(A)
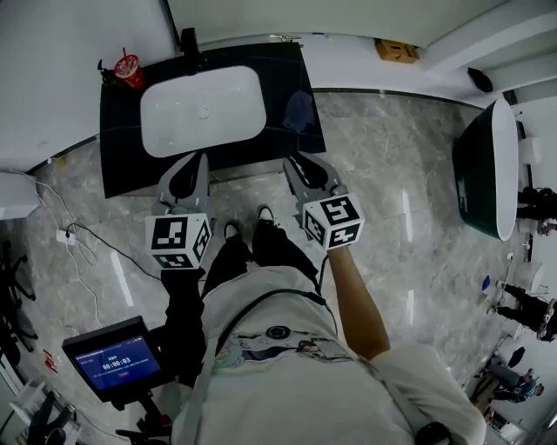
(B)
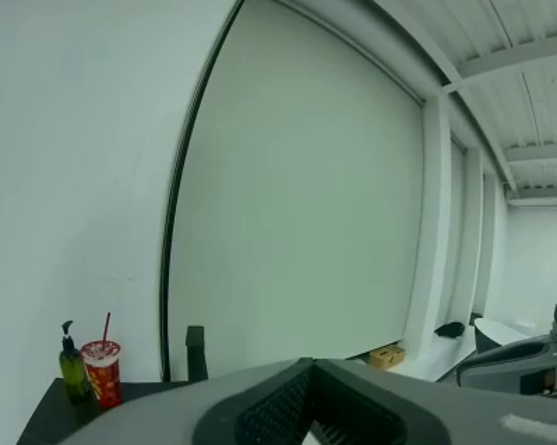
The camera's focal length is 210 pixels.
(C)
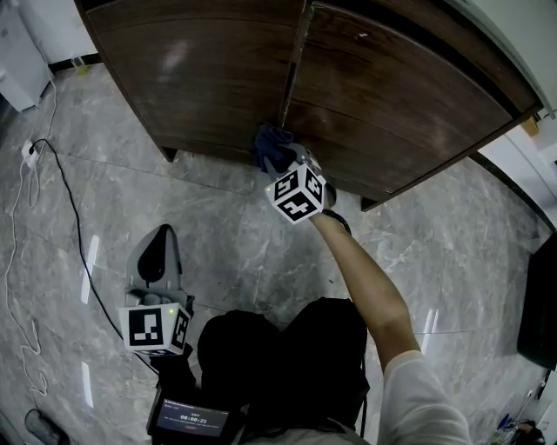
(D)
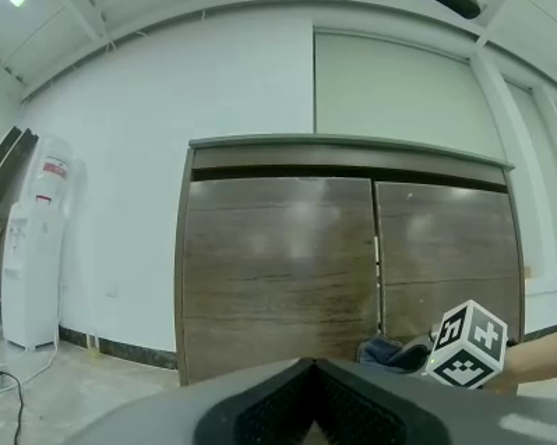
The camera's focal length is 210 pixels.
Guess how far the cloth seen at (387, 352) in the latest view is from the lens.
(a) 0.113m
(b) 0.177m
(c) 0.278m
(c) 0.278m
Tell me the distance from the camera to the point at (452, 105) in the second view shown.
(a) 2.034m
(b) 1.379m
(b) 1.379m
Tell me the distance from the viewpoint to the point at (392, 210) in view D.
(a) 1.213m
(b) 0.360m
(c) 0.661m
(b) 0.360m
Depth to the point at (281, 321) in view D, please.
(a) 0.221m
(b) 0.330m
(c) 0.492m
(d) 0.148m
(b) 0.330m
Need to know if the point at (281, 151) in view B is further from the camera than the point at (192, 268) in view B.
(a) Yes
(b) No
(a) Yes
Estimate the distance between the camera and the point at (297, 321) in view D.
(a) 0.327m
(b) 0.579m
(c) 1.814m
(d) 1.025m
(a) 0.327m
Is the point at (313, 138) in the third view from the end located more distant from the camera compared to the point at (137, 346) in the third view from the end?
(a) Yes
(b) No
(a) Yes
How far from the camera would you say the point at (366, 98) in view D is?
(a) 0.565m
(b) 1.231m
(b) 1.231m
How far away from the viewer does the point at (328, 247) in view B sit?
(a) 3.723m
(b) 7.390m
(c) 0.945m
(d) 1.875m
(c) 0.945m
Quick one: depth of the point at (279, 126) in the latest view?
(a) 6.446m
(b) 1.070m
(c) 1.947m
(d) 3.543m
(b) 1.070m
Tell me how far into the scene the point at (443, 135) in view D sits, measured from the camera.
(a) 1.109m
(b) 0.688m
(a) 1.109m
